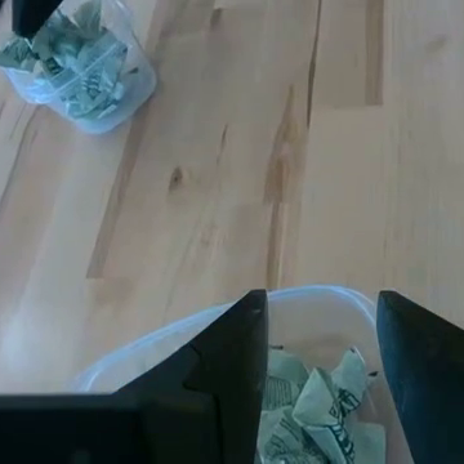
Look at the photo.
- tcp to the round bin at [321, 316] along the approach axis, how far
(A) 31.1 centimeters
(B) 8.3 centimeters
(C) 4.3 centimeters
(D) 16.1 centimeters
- (B) 8.3 centimeters
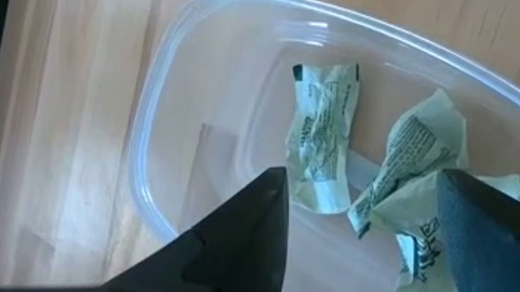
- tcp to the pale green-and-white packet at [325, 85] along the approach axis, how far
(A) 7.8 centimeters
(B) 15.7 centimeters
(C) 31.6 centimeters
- (A) 7.8 centimeters
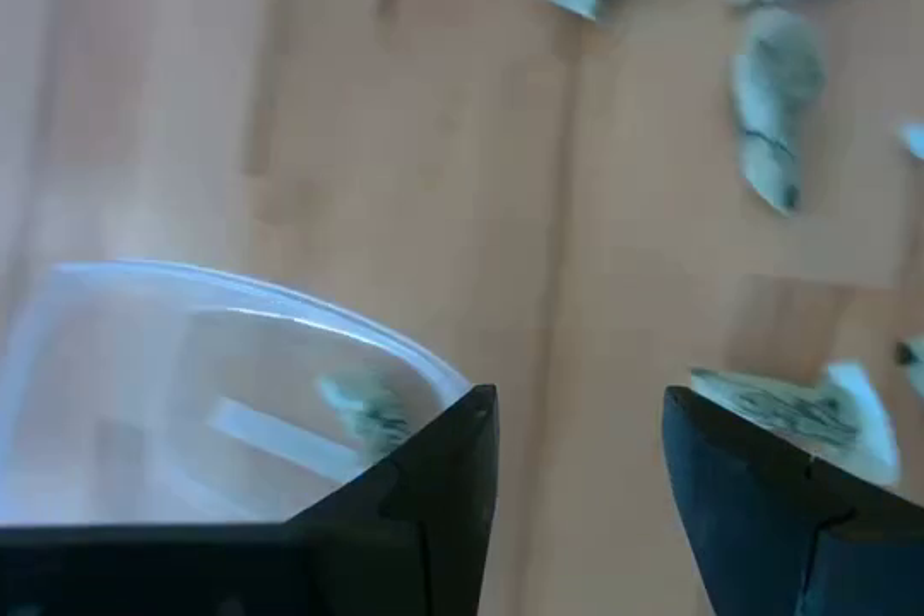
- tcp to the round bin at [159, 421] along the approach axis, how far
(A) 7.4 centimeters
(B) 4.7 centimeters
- (A) 7.4 centimeters
